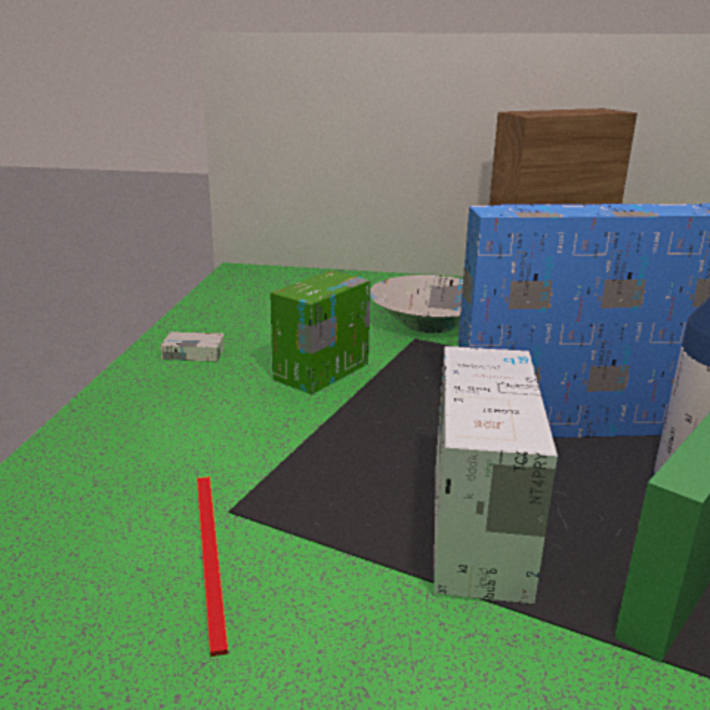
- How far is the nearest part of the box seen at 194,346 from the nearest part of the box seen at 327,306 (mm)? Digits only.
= 69
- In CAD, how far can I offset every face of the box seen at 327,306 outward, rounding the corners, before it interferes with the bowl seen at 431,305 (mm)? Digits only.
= 59
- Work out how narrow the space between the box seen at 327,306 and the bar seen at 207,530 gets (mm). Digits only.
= 150
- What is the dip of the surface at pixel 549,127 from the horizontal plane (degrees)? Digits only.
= 90
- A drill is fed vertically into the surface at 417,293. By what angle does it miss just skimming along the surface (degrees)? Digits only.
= 49
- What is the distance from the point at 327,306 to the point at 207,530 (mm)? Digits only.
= 235
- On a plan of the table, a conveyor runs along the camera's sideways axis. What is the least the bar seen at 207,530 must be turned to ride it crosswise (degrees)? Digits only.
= 14
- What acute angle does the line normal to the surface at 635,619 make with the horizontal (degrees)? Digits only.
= 0
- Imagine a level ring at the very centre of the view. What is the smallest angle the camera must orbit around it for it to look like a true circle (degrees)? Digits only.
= 66
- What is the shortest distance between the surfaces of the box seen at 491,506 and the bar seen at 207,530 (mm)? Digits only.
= 117
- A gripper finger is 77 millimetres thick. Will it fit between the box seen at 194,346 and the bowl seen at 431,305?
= Yep
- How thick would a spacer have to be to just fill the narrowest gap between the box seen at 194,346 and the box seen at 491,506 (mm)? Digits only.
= 264
